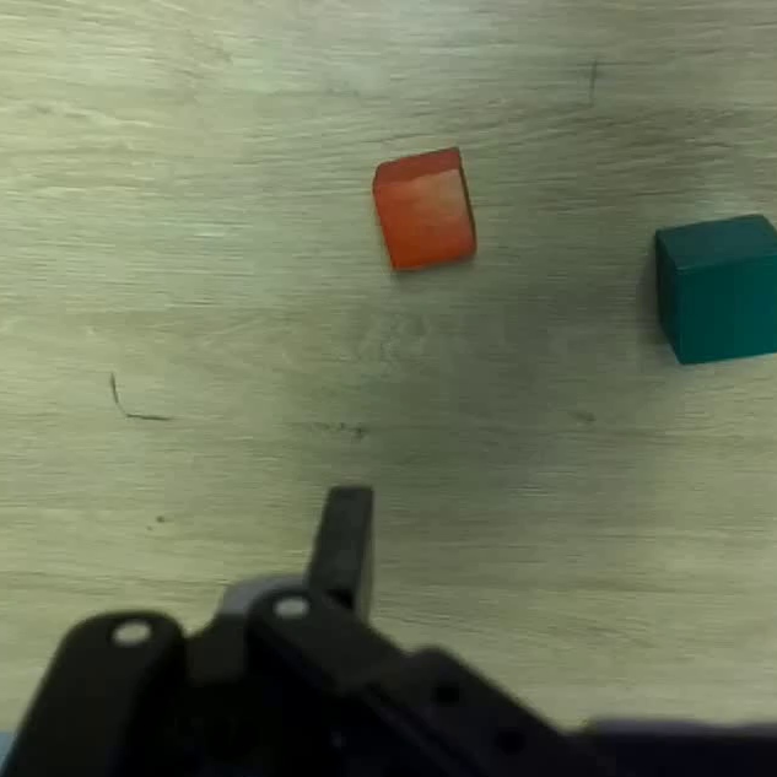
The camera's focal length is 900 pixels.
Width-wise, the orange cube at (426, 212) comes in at four centimetres.
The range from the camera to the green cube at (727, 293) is thirty-nine centimetres.
